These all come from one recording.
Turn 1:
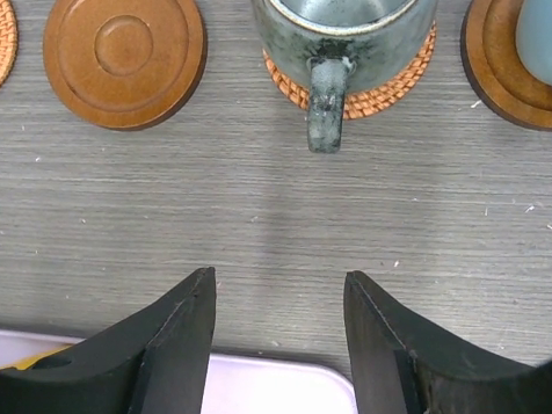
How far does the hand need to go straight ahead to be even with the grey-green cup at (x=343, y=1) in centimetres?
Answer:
19.6 centimetres.
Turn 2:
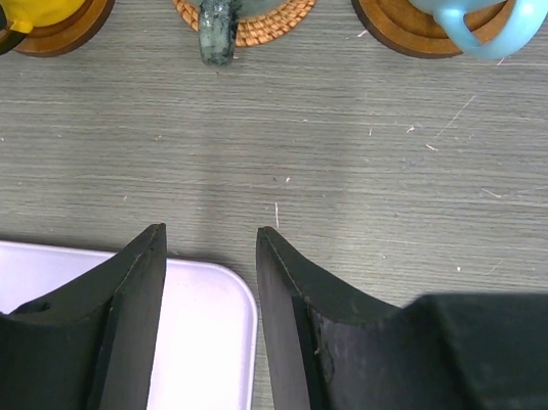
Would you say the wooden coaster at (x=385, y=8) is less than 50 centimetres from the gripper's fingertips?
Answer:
Yep.
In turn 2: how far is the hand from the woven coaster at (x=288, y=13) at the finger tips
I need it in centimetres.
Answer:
18.5 centimetres.
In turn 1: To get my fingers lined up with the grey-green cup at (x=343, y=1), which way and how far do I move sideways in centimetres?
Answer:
Right 3.8 centimetres.
